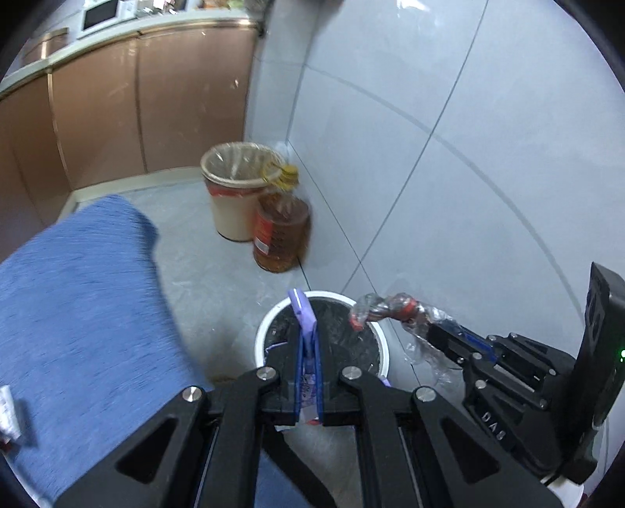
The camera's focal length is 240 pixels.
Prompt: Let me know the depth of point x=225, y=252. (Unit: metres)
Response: Estimated at 0.800 metres.

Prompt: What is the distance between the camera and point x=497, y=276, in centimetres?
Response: It's roughly 21.6 centimetres from the lens.

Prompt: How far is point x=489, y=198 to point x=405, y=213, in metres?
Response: approx 0.150 metres

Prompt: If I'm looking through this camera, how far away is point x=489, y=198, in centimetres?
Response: Estimated at 21.1 centimetres.

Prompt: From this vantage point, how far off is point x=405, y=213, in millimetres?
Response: Close to 351 millimetres.

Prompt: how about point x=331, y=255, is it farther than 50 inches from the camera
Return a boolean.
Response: false

